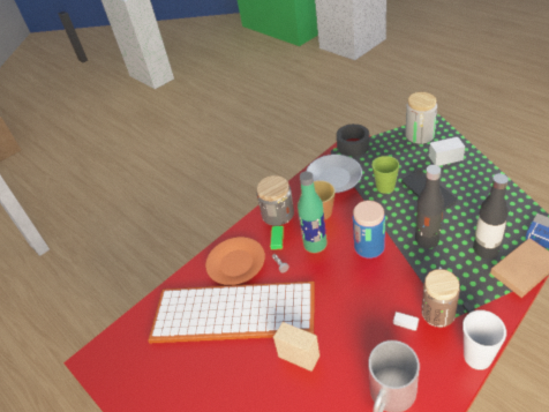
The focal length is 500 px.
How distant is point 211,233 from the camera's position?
247.7 cm

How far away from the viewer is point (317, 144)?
2841 mm

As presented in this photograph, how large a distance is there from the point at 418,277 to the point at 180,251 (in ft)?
4.904

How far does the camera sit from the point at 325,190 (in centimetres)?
132.1

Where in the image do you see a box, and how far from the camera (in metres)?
[296,345], 0.993 metres

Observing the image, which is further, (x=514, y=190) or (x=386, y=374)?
(x=514, y=190)

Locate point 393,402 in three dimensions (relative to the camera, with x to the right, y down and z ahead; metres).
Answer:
(0.218, 0.354, 0.924)

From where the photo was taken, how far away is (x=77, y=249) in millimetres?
2532

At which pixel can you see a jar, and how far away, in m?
(421, 118), 1.396 m

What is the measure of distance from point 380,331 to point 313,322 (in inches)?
5.67

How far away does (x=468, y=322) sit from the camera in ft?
3.153

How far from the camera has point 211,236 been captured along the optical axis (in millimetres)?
2466

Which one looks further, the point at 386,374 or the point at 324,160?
the point at 324,160

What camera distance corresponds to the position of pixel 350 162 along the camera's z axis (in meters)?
1.432

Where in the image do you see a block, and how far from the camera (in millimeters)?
(446, 151), 1361 millimeters

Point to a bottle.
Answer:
(311, 215)

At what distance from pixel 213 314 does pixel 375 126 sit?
2018 mm

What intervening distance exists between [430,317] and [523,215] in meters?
0.414

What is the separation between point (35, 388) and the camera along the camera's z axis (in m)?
2.055

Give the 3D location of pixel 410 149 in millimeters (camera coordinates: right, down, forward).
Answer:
(409, -170, 1460)
